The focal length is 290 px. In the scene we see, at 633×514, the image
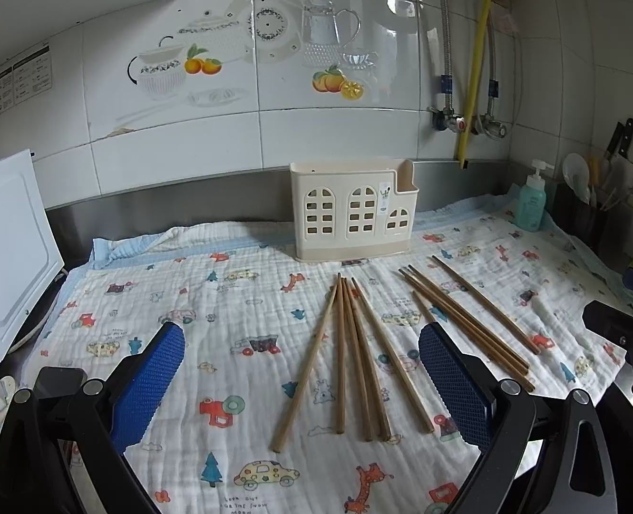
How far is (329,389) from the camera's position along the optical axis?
10.29 inches

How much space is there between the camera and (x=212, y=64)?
1.305 ft

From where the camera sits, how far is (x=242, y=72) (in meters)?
0.420

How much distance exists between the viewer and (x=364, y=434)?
217 millimetres

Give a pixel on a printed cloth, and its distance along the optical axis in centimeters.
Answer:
(251, 411), 23.7 centimeters

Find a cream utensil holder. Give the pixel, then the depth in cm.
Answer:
(353, 212), 41.8 cm

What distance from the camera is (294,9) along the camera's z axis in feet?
1.242

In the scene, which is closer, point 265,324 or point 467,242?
point 265,324

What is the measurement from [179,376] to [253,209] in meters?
0.340

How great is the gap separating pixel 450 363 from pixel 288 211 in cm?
48.6

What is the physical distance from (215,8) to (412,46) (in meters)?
0.388

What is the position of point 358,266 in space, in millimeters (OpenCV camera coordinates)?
(64, 14, 441)

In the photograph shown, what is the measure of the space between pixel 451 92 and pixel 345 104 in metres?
0.234

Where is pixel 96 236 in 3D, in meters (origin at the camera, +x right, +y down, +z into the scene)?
(-0.436, -0.036, 0.463)

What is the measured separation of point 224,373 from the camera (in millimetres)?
273

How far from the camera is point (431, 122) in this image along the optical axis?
556mm

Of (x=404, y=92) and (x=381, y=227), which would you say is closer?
(x=381, y=227)

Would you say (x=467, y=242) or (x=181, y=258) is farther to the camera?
(x=467, y=242)

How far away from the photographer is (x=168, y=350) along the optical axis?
0.097m
